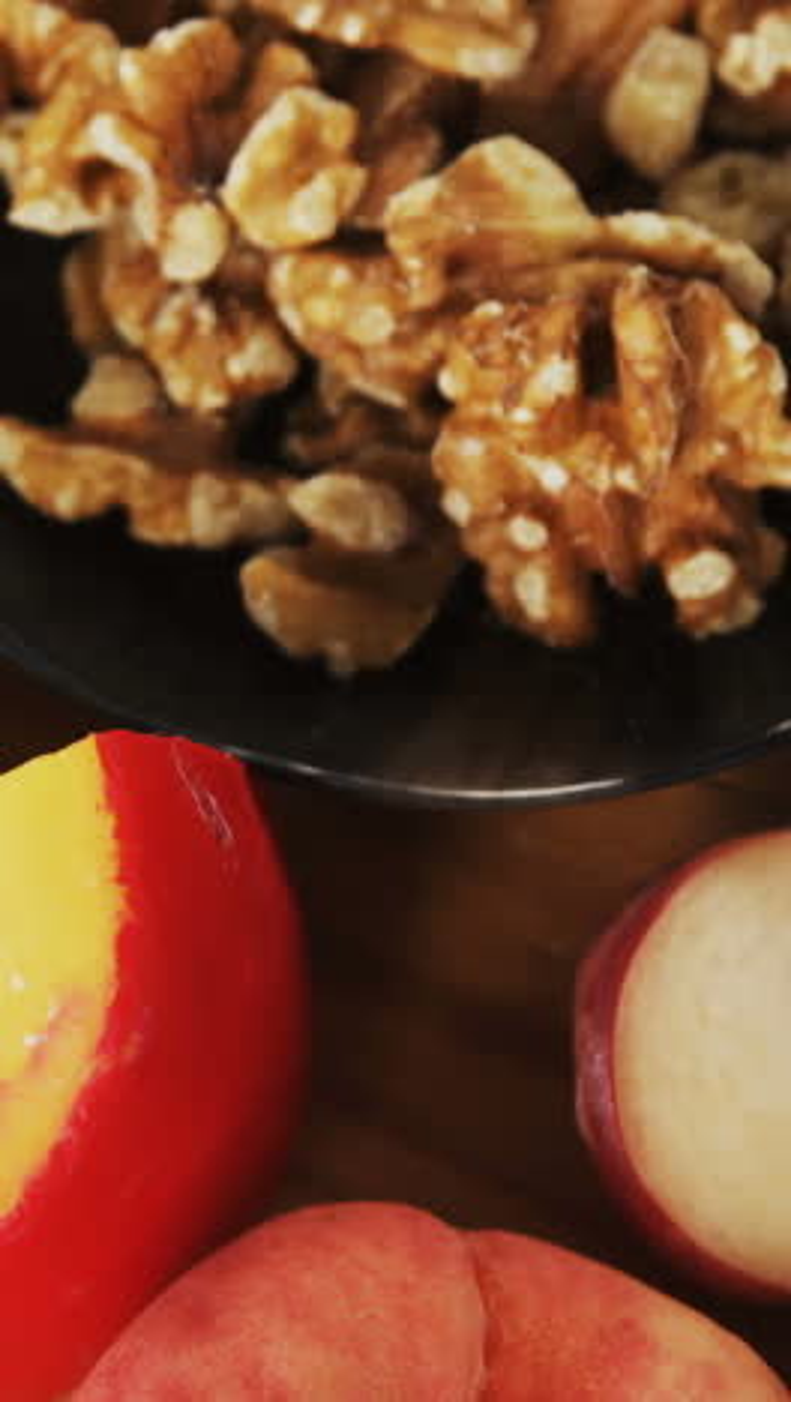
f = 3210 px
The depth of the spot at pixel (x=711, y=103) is 28 cm.
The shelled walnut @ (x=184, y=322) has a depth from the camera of 28 cm.
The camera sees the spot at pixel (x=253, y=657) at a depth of 28 cm.
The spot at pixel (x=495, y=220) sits 27 cm from the camera.
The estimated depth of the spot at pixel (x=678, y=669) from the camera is 27 cm.
